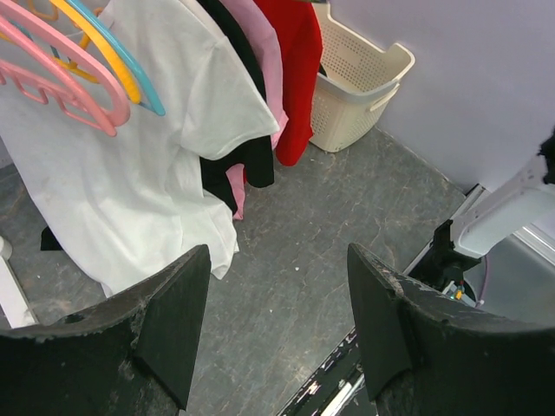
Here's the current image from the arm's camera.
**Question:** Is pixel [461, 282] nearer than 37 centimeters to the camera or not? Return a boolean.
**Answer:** False

